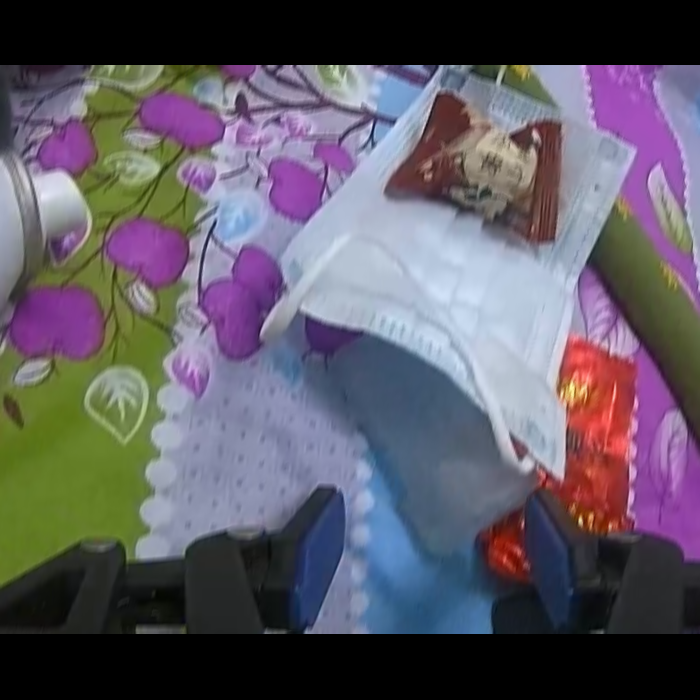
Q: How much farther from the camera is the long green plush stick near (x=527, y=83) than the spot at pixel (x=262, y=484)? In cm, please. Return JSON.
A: {"answer_cm": 9.9}
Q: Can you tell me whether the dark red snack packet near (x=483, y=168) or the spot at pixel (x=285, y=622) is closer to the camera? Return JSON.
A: {"answer": "spot at pixel (x=285, y=622)"}
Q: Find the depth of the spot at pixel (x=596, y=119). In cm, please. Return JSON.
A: {"answer_cm": 31.8}
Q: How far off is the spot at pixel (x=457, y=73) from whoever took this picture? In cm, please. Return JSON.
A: {"answer_cm": 26.6}
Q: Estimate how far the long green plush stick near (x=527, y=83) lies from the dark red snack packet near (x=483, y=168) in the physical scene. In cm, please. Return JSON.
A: {"answer_cm": 6.2}
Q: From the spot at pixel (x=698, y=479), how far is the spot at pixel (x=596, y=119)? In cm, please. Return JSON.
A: {"answer_cm": 19.0}
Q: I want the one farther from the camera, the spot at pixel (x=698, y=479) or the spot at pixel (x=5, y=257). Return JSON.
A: {"answer": "spot at pixel (x=698, y=479)"}
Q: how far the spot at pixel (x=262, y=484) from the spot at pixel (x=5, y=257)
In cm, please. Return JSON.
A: {"answer_cm": 8.3}
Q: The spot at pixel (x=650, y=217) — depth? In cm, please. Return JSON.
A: {"answer_cm": 30.7}
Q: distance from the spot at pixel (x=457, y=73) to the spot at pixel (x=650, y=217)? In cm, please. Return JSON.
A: {"answer_cm": 12.4}
